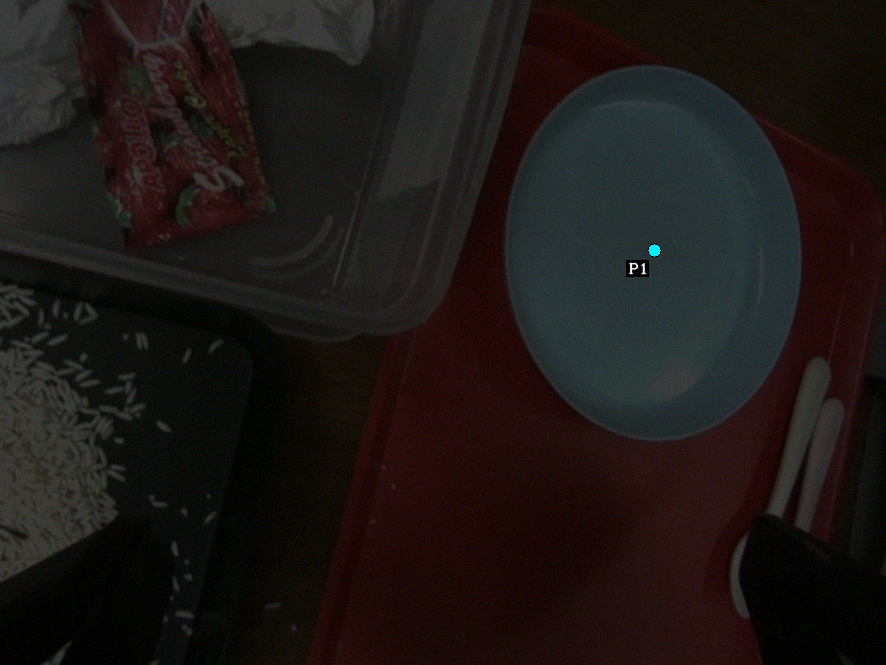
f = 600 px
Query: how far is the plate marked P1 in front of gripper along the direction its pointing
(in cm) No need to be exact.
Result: 23
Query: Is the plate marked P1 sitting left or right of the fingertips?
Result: right
